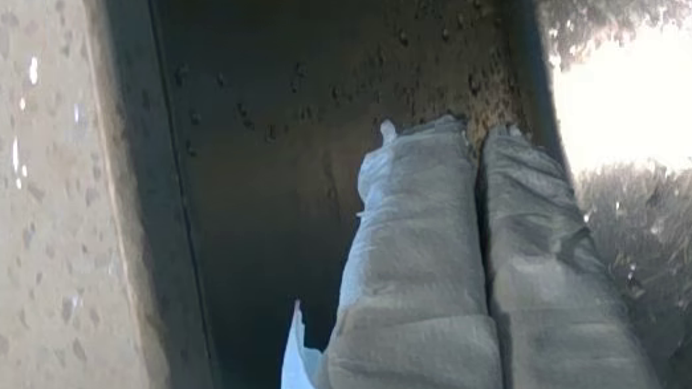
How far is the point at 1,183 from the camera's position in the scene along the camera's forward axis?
0.17 m

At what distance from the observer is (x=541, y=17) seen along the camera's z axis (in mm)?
336

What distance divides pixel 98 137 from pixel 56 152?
0.01 meters

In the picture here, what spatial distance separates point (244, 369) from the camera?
0.567 feet

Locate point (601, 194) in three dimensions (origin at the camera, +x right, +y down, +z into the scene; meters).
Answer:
(0.099, 0.000, 0.328)

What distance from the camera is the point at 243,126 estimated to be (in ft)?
0.61

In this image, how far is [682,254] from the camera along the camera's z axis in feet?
1.03

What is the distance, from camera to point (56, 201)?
16.1 centimetres

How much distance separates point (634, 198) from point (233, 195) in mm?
196

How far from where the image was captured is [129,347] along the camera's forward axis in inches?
6.07

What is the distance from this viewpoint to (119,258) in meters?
0.15

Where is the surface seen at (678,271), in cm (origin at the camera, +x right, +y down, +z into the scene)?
(12.4, 2.9, 31.5)

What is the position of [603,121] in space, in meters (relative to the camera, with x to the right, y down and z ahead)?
(0.099, -0.028, 0.327)

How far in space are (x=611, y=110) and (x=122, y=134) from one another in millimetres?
222

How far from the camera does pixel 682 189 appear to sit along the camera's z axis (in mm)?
315
